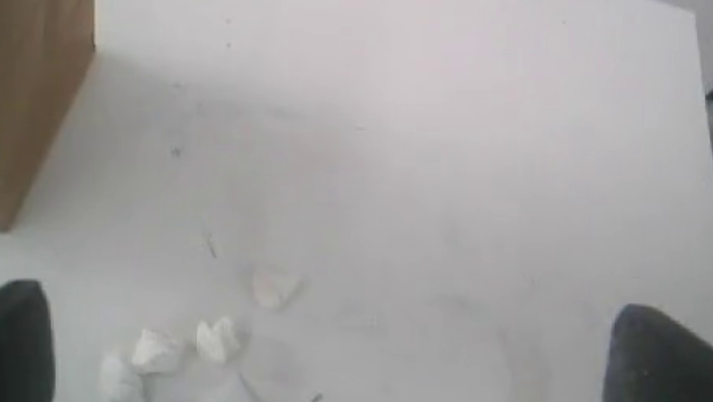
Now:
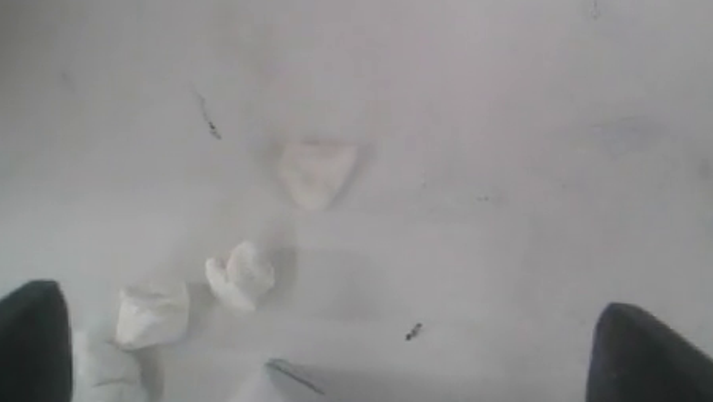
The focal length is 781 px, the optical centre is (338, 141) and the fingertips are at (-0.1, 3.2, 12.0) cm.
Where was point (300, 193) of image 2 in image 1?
[262, 296]
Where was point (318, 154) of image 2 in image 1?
[277, 273]
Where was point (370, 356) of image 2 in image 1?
out of view
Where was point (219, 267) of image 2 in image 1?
[208, 328]
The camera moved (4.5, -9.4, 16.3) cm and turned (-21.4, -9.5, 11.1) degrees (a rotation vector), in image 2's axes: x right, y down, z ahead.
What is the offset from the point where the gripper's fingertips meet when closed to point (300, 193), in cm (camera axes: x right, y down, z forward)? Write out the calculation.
Match in image 1: (262, 296)
Lens distortion: small
Without the rotation = (262, 296) rotated by (21.4, 9.5, -11.1) degrees = (395, 1)
Parallax in y = 1 - 193 = -192 px
Pixels from centre = 1 - 141 = -140 px
Depth = (focal length * move down - pixels from centre * move ahead) / parallax = (781 * (-9.4) - (-140) * 16.3) / (-192) = (-7341.4 - (-2282)) / (-192) = -5059.4 / (-192) = 26.4 cm
Right of the camera = (x - centre x) * depth / focal length = (300 - 338) * 26.4 / 781 = -1.3 cm
Down from the camera = (y - centre y) * depth / focal length = (193 - 141) * 26.4 / 781 = 1.8 cm
Offset = (right, down, depth) - fingertips = (-1.3, 1.8, 26.4) - (-0.1, 3.2, 12.0) = (-1.2, -1.4, 14.4) cm
Between the fingers? no
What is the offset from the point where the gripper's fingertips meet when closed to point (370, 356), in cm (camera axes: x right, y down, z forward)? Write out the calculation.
Match in image 1: out of view, so can't triangulate
Depth by eye: about 25.7 cm
Right of the camera = (x - centre x) * depth / focal length = (370 - 338) * 25.7 / 781 = 1.1 cm
Down from the camera = (y - centre y) * depth / focal length = (356 - 141) * 25.7 / 781 = 7.1 cm
Offset = (right, down, depth) - fingertips = (1.1, 7.1, 25.7) - (-0.1, 3.2, 12.0) = (1.2, 3.9, 13.7) cm
Between the fingers? no
